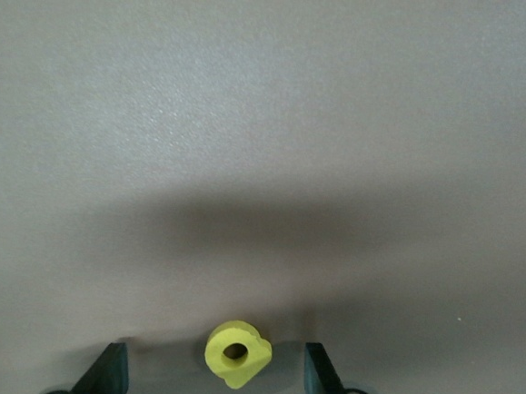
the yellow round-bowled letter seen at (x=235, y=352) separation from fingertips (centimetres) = 1.7
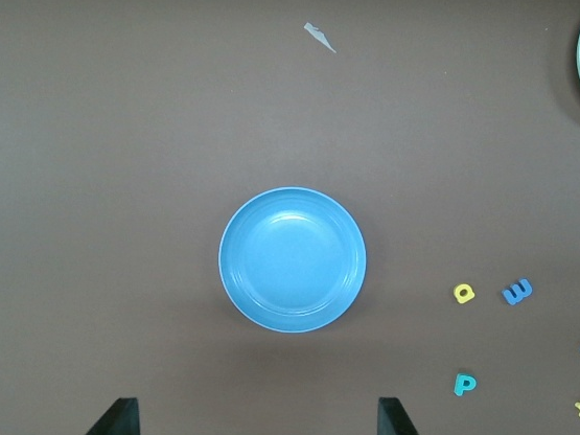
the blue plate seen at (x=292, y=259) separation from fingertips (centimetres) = 40.3
